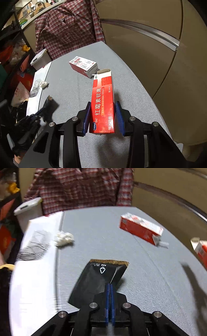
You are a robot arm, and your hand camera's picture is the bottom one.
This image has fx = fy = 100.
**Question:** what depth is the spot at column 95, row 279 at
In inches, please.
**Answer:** 5.6 in

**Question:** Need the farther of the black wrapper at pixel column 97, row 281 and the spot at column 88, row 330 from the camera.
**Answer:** The black wrapper at pixel column 97, row 281

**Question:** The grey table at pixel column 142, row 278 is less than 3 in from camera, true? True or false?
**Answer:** False

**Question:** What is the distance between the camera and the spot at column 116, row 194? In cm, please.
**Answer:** 65.7 cm

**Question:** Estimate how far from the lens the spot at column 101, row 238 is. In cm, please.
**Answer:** 25.2 cm

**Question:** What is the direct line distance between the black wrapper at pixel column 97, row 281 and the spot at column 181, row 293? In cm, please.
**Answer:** 17.1 cm

